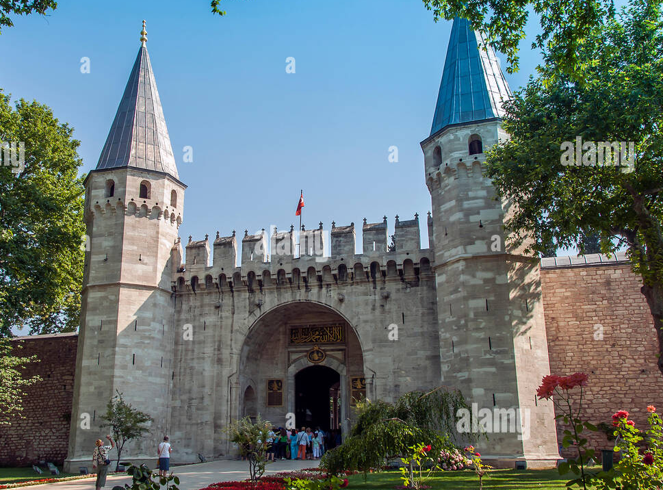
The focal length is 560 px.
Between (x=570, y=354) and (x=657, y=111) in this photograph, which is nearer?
(x=657, y=111)

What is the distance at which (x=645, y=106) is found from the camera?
45.8 ft

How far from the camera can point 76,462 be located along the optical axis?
18.0 m

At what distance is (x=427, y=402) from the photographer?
1397 cm

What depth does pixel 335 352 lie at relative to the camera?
73.6ft

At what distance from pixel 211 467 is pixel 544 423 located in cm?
1050

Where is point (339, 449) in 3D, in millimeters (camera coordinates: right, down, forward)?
(131, 3394, 9140)

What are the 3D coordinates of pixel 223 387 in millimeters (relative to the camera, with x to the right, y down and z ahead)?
(-4092, 5400, 20709)

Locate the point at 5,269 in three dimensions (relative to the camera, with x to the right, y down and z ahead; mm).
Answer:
(-12279, 936, 20270)

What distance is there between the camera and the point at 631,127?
14.3m

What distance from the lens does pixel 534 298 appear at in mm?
18095

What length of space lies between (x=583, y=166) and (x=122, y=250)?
15.5 metres

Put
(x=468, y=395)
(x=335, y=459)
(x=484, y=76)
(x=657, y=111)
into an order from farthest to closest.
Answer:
(x=484, y=76) > (x=468, y=395) > (x=657, y=111) > (x=335, y=459)

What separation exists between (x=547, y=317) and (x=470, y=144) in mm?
6437

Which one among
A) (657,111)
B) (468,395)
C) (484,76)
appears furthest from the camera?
(484,76)

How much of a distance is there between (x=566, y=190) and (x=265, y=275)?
36.4 feet

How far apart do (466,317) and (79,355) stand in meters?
13.8

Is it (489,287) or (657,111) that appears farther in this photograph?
(489,287)

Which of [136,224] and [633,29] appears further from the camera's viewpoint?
[136,224]

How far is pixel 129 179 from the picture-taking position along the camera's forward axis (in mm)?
21537

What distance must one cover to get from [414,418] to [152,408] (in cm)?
1104

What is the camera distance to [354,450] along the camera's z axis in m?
8.89

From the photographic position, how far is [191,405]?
813 inches
